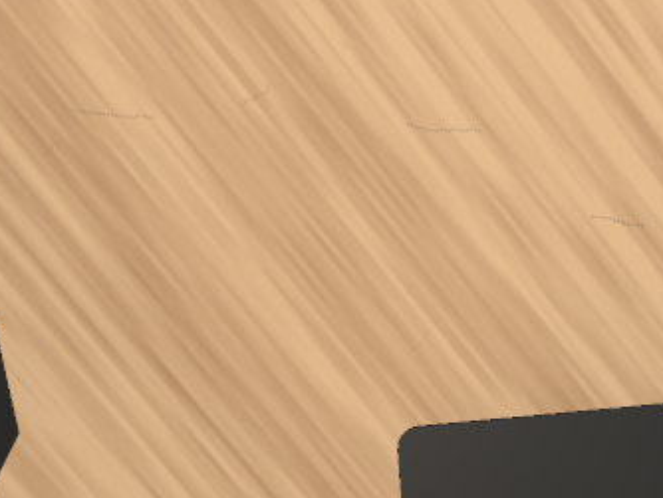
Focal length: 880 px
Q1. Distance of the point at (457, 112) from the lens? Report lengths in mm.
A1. 122 mm

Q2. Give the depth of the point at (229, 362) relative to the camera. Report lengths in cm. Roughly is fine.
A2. 12 cm

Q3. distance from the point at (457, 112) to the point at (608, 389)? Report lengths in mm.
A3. 45 mm

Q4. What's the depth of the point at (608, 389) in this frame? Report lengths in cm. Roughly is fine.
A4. 13 cm

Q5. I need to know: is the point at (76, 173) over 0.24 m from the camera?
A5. no

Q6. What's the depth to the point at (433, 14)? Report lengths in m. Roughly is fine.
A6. 0.12 m

